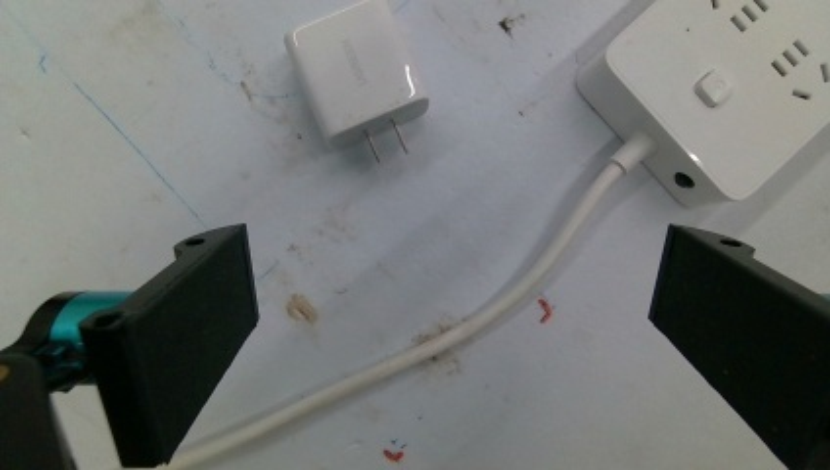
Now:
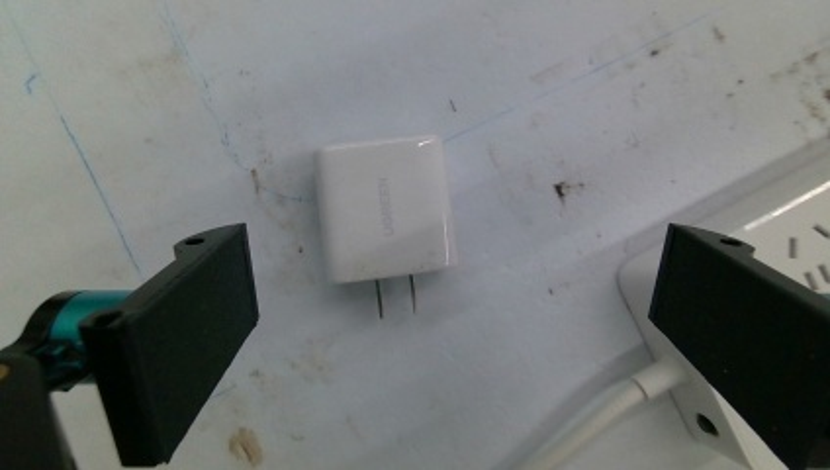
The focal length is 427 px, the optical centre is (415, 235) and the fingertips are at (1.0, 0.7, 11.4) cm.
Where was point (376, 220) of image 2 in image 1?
[349, 75]
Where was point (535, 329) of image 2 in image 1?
[516, 149]
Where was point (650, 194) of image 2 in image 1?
[587, 7]
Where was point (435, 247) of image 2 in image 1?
[403, 84]
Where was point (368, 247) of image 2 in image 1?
[349, 99]
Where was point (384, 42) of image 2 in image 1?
out of view
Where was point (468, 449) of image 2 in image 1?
[488, 264]
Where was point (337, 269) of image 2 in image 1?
[329, 125]
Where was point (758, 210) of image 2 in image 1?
out of view
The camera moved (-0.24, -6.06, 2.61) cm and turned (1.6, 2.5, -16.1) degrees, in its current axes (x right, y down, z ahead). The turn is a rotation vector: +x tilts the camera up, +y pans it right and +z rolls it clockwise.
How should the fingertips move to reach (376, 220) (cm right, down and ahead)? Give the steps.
Same point in image 1: (349, 75)
Lens distortion: small
Corrected for the turn = (349, 75) rotated by (-1.6, -2.5, 16.1) degrees = (376, 73)
Disparity in y = 73 - 220 = -147 px
Pixels from centre = 73 - 235 = -162 px
Depth = (focal length * move down - pixels from centre * move ahead) / disparity = (427 * (-6.06) - (-162) * 2.61) / (-147) = (-2587.62 - (-422.82)) / (-147) = -2164.8 / (-147) = 14.7 cm
Right of the camera = (x - centre x) * depth / focal length = (376 - 415) * 14.7 / 427 = -1.3 cm
Down from the camera = (y - centre y) * depth / focal length = (220 - 235) * 14.7 / 427 = -0.5 cm
From the fingertips = (right, down, depth) - fingertips = (-1.3, -0.5, 14.7) - (1.0, 0.7, 11.4) = (-2.3, -1.2, 3.3) cm
If I closed now, would that point be between the fingertips? no
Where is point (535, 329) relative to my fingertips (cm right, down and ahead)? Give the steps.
Same point in image 1: (516, 149)
Lens distortion: small
Corrected for the turn = (516, 149) rotated by (-1.6, -2.5, 16.1) degrees = (514, 190)
Disparity in y = 190 - 329 = -139 px
Pixels from centre = 190 - 235 = -45 px
Depth = (focal length * move down - pixels from centre * move ahead) / disparity = (427 * (-6.06) - (-45) * 2.61) / (-139) = (-2587.62 - (-117.45)) / (-139) = -2470.17 / (-139) = 17.8 cm
Right of the camera = (x - centre x) * depth / focal length = (535 - 415) * 17.8 / 427 = 5.0 cm
Down from the camera = (y - centre y) * depth / focal length = (329 - 235) * 17.8 / 427 = 3.9 cm
From the fingertips = (right, down, depth) - fingertips = (5.0, 3.9, 17.8) - (1.0, 0.7, 11.4) = (4.0, 3.2, 6.4) cm
If I closed now, would that point be between the fingertips? no
